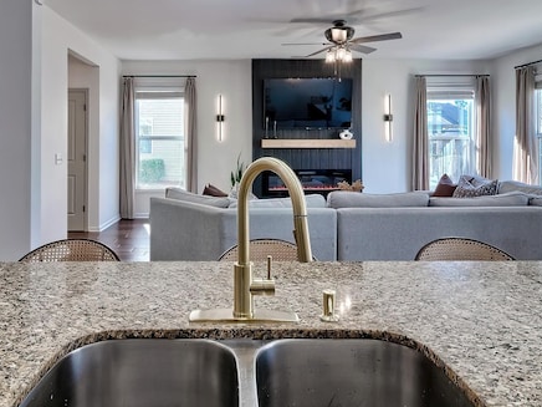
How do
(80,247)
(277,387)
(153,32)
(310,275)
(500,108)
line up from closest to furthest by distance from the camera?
1. (277,387)
2. (310,275)
3. (80,247)
4. (153,32)
5. (500,108)

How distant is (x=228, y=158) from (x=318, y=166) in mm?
1465

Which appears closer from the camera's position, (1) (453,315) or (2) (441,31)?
(1) (453,315)

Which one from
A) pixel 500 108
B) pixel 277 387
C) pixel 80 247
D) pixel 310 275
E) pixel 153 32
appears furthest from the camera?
pixel 500 108

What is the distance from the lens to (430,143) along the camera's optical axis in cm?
816

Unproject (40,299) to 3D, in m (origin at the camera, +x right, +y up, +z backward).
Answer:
(-0.52, -0.21, -1.07)

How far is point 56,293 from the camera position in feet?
3.69

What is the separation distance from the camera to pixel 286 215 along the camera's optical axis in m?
3.42

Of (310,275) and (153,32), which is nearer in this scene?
(310,275)

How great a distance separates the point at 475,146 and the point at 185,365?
318 inches

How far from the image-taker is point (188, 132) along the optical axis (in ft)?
25.6

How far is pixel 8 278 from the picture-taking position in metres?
1.26

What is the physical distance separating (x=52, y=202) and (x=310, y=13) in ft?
11.2

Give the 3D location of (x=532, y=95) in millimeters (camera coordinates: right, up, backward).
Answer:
(3622, 1497, -6997)

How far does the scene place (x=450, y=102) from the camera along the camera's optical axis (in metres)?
8.18

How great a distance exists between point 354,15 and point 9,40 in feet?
12.6

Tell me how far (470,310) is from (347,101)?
23.0 ft

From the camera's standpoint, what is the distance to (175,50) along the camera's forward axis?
7086 millimetres

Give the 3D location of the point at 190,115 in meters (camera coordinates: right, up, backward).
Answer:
(-1.28, 1.40, -7.79)

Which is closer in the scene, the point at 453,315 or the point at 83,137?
the point at 453,315

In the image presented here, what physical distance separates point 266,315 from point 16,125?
7.52ft

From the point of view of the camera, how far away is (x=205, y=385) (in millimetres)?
882

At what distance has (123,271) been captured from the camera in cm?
136
